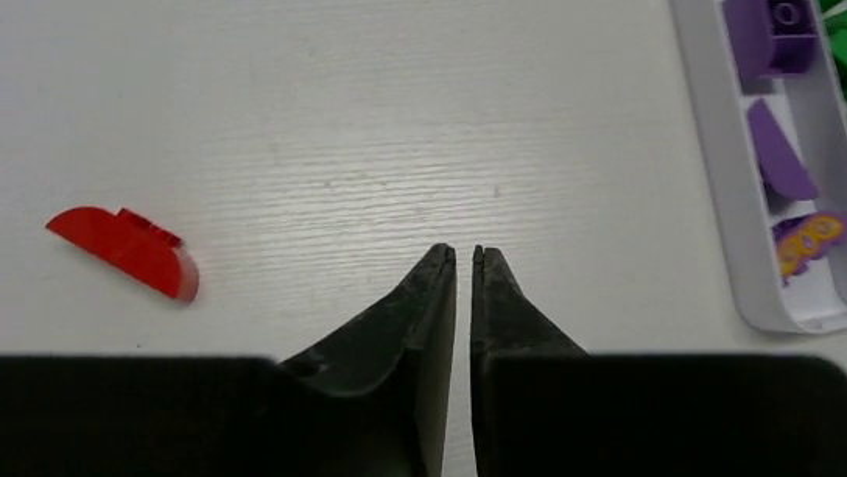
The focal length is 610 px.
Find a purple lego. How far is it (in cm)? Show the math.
Pixel: (783, 170)
Edge pixels: (748, 114), (800, 200)
Span in pixels = sqrt((800 - 748)**2 + (200 - 114)**2) = 100 px
Real span ~ 5.6 cm
Distance = focal length * real span / span in pixels = 610 * 5.6 / 100 = 34.2 cm
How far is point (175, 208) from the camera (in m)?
0.302
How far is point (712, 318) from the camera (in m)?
0.347
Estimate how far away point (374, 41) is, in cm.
34.0
